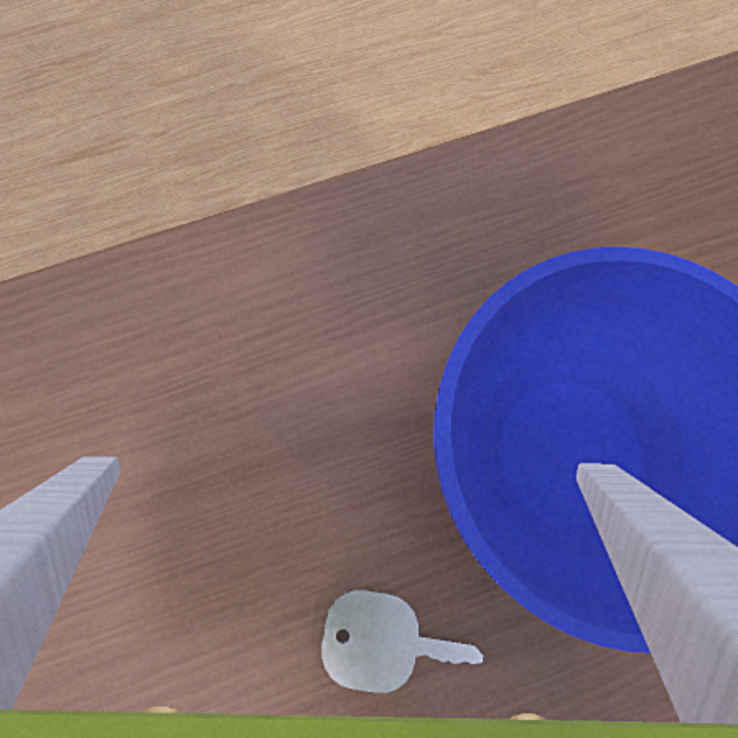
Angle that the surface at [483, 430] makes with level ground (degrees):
47
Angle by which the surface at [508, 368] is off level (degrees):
49
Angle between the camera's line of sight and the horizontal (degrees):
76
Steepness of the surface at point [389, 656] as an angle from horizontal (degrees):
0
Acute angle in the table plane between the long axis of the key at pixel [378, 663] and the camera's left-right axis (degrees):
9
